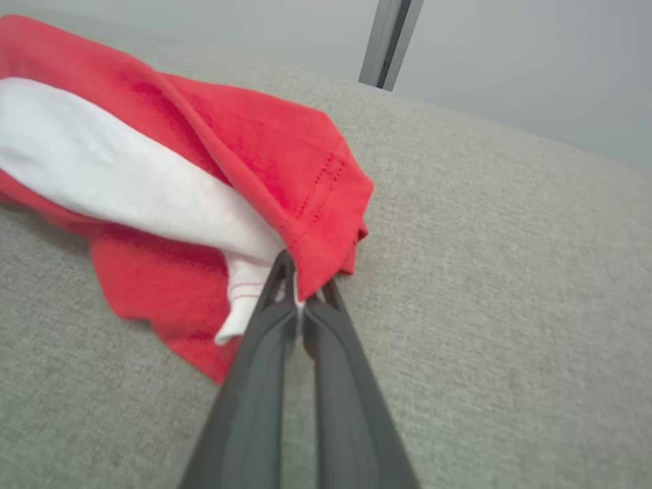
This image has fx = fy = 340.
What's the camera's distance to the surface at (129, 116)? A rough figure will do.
108 mm
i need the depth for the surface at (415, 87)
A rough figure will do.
584 mm
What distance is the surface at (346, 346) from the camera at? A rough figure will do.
69 mm
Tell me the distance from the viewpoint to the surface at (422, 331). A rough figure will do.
136 mm
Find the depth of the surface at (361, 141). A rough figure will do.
228 mm
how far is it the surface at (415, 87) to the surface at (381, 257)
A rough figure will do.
527 mm
